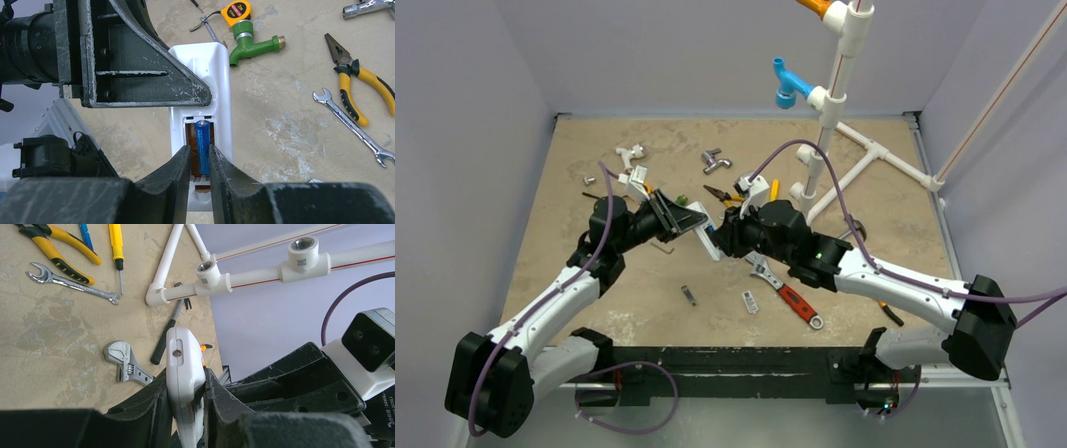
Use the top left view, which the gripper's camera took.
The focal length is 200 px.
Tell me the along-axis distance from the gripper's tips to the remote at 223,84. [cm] 3.5
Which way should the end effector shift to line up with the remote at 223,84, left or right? right
